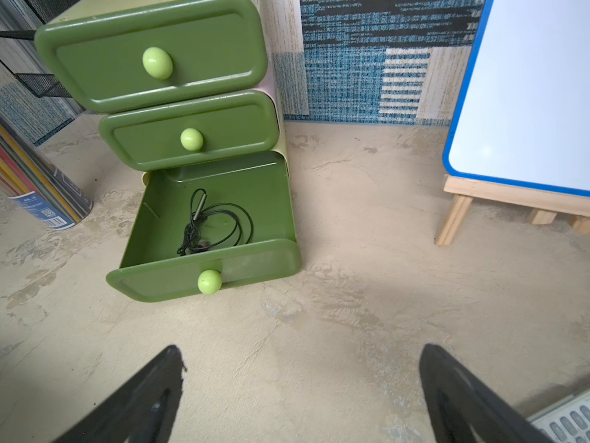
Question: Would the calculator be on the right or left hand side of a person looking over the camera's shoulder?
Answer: Right

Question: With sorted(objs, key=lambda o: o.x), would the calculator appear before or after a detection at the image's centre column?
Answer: After

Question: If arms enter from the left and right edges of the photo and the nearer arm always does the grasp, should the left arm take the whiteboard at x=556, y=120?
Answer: No

